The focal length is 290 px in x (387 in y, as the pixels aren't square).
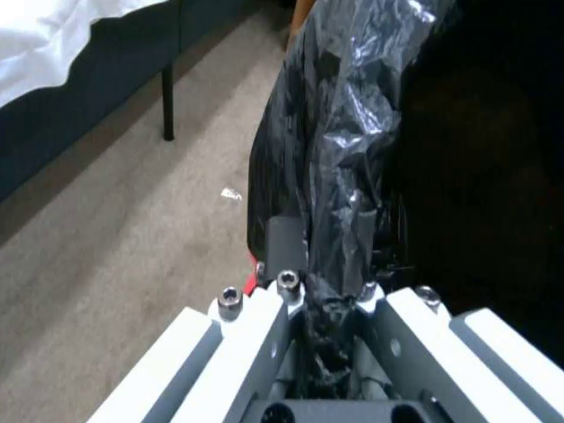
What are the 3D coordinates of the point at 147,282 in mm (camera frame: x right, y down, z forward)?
(-258, 101, 547)

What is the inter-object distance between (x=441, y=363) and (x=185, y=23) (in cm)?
65.5

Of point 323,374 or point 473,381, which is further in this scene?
point 323,374

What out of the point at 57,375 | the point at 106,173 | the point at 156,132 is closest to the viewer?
the point at 57,375

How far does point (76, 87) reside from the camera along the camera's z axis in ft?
1.263

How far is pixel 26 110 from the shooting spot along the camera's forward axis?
328mm

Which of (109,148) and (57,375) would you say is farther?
(109,148)

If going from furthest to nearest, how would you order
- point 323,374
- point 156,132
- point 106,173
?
point 156,132
point 106,173
point 323,374

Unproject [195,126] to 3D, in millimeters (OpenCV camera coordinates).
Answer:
(-239, -176, 792)

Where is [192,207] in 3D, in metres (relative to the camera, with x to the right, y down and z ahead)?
(-0.206, -0.008, 0.662)

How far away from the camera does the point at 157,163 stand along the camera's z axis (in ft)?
2.274

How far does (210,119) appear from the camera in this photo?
0.826 meters

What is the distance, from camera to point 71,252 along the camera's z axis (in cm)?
52.9

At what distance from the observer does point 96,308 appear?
499 mm

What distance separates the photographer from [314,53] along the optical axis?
11.2 cm

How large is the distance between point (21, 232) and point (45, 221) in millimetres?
37

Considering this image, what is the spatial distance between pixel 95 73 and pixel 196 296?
1.081 feet

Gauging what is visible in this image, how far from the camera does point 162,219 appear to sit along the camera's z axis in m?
0.623

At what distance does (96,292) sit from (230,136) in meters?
0.446

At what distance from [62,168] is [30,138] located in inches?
11.91

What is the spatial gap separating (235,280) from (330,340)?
533 mm

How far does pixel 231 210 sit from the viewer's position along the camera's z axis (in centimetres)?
68.8

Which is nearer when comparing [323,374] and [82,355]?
[323,374]
